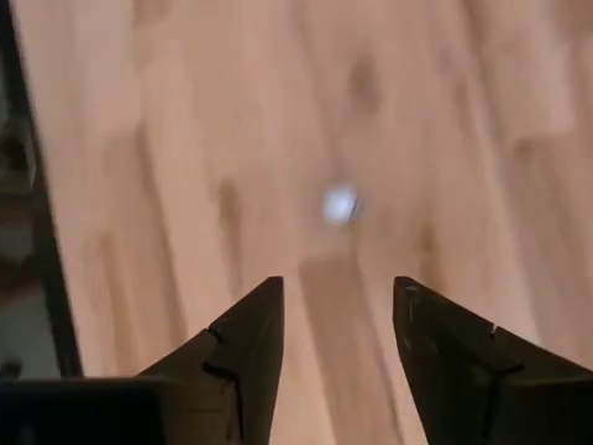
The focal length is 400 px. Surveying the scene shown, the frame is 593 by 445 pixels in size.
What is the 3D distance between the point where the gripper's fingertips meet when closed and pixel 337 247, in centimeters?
15.1

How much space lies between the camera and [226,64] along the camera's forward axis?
0.279m

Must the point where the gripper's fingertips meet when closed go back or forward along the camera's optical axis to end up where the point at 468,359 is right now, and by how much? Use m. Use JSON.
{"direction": "back", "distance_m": 0.044}

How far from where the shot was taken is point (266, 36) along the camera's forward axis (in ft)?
0.889

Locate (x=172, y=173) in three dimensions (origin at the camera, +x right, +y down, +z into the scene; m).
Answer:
(-0.089, -0.035, 0.291)

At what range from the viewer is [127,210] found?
1.026 feet

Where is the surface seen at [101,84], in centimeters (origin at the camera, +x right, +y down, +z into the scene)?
(-14.8, -10.5, 30.6)

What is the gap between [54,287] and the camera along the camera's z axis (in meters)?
0.335

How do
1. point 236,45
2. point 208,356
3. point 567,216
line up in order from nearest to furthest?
1. point 208,356
2. point 567,216
3. point 236,45

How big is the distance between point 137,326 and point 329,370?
15.0cm

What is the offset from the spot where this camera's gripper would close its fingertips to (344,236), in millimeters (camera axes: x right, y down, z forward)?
(18, -10, 149)

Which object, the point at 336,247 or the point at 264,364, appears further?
the point at 336,247

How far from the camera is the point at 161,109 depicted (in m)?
0.293

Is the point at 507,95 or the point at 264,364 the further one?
the point at 507,95

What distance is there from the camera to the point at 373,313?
0.834 feet

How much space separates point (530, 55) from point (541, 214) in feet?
0.303

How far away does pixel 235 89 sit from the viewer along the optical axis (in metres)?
0.277

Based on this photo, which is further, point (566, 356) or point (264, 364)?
point (566, 356)

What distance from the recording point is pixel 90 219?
0.321 metres

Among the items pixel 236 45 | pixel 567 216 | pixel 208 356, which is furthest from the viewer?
pixel 236 45

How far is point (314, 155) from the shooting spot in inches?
10.36

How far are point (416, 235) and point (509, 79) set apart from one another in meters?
0.105

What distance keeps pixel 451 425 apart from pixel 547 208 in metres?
0.198

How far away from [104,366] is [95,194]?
0.137 metres

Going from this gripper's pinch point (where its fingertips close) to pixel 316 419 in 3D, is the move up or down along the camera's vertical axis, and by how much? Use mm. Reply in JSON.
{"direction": "down", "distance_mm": 113}

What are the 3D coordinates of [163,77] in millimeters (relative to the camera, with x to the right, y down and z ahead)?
(-96, -105, 292)

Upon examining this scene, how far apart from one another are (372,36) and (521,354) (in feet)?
0.770
